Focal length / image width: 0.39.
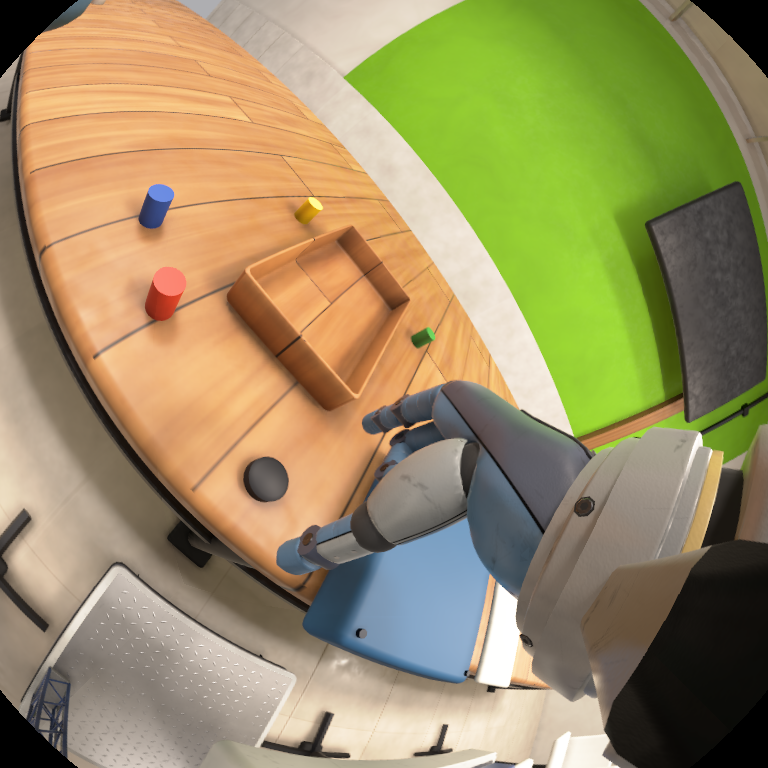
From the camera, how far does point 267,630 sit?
27.15 inches

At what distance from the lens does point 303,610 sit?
1.935 feet

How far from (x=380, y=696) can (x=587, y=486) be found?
159.2 cm

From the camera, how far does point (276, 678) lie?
48.8 cm

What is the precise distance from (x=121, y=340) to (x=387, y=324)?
0.34 meters

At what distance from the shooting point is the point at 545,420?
6.686ft

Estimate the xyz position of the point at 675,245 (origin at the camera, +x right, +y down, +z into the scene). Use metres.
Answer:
(1.554, -0.739, 0.897)

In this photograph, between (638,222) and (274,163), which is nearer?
(274,163)

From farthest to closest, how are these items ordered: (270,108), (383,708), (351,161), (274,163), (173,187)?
(383,708), (351,161), (270,108), (274,163), (173,187)

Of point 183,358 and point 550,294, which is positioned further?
point 550,294

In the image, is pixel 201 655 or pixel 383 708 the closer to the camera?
pixel 201 655

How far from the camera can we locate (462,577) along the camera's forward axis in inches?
10.88

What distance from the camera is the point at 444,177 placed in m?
1.43

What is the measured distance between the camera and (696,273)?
89.7 cm

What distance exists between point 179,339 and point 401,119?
1.92m

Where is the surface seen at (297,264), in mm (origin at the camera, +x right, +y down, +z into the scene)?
(-110, -151, 344)

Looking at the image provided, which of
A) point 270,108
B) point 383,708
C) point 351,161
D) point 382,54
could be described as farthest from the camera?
point 382,54

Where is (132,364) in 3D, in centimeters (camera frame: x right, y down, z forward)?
(-18.3, -1.4, 16.0)

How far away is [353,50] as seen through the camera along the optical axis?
3.439 ft

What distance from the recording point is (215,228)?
26.0 cm

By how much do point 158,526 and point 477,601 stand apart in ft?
2.76

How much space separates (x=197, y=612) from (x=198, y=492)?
0.83 meters

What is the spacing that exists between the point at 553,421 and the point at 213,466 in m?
2.33
